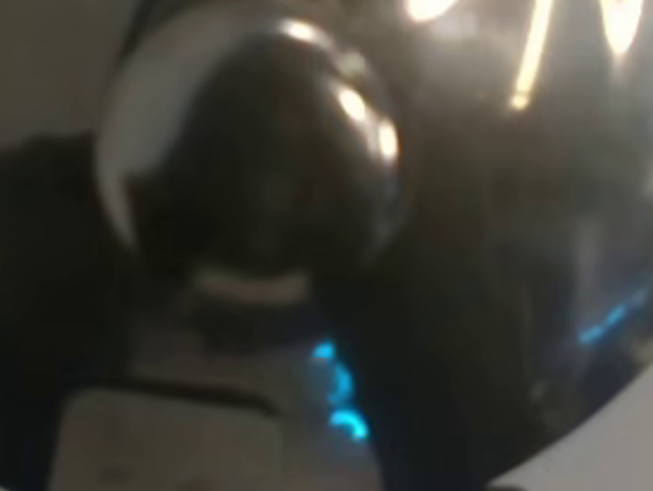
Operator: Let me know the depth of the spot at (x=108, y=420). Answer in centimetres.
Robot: It's 10.5 cm away.
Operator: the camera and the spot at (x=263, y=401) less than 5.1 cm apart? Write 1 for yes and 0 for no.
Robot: 0
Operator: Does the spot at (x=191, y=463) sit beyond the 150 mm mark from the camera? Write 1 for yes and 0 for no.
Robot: 0
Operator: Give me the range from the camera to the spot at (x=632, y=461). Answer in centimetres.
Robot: About 22.5 cm from the camera.
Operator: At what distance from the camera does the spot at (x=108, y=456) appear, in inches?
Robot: Estimated at 4.2 in.
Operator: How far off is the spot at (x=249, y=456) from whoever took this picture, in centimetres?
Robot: 10.7 cm from the camera.
